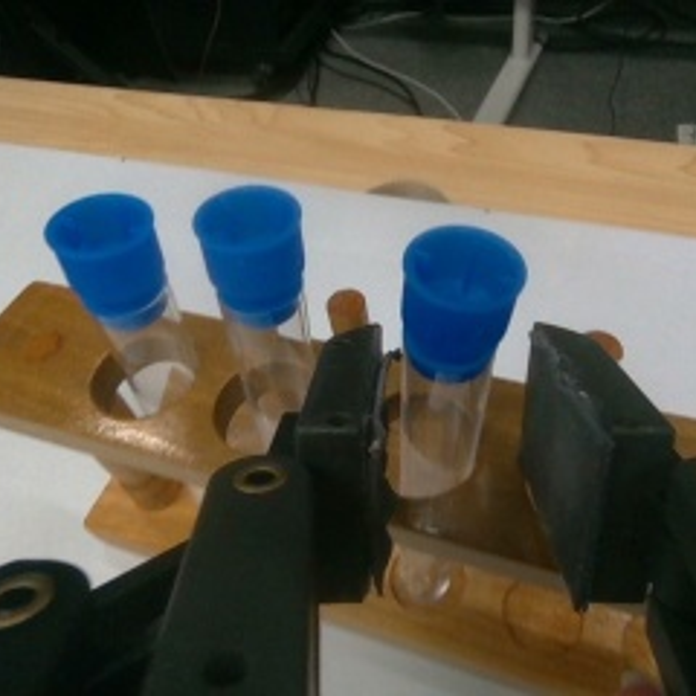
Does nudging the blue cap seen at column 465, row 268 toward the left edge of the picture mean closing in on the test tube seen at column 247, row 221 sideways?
yes
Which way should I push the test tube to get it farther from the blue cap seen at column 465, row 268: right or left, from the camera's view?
left
